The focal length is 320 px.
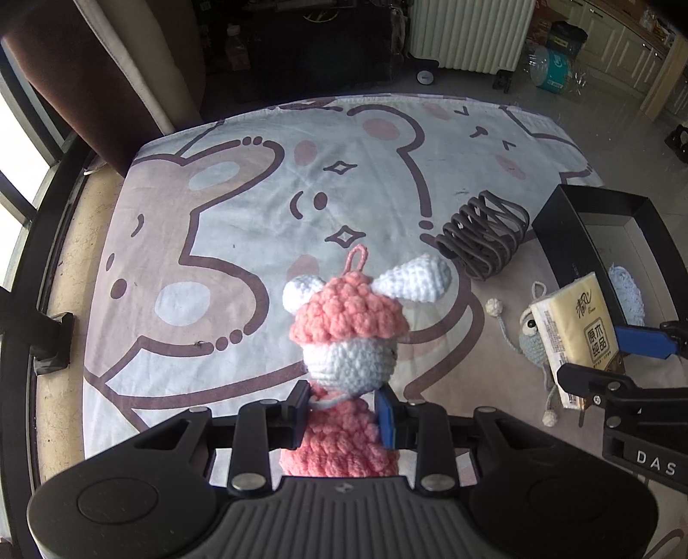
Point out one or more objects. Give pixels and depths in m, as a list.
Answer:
- pink doll [348, 340]: 0.134 m

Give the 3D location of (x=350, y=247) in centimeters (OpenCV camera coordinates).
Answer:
(0.7, -6.3, 29.6)

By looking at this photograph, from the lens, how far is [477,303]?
275mm

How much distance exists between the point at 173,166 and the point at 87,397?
310mm

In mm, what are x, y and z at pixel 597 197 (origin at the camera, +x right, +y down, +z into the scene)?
(294, -136, 266)

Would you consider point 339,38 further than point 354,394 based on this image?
Yes

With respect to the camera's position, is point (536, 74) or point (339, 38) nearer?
point (339, 38)

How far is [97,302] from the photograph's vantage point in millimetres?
295

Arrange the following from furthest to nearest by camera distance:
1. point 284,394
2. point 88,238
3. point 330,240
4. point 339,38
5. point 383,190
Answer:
point 339,38 > point 88,238 > point 383,190 > point 330,240 > point 284,394

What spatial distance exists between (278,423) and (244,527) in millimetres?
60

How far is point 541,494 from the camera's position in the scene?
50 millimetres

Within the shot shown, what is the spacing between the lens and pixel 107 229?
1.327ft

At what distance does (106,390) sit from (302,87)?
76.3cm

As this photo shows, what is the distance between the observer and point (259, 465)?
0.067 metres

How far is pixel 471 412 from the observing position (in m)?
0.238

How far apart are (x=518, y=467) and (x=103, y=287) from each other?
1.329 ft

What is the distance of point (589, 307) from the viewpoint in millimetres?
156

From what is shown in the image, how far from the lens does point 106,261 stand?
31.4 cm
